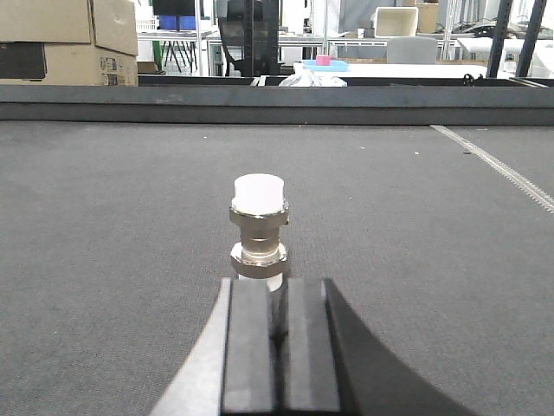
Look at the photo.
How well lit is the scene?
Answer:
The scene is evenly and brightly lit, with only soft shadows.
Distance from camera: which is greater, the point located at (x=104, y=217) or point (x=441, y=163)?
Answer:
Point (x=441, y=163)
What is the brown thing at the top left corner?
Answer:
A cardboard box
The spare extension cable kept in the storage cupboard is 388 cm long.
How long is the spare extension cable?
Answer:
The spare extension cable is 388 cm long.
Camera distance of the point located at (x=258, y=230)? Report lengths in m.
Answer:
0.34 m
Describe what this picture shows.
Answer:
A small white and beige cylindrical part stands on a dark grey surface in front of a dark gripper, with a cluttered room behind it.
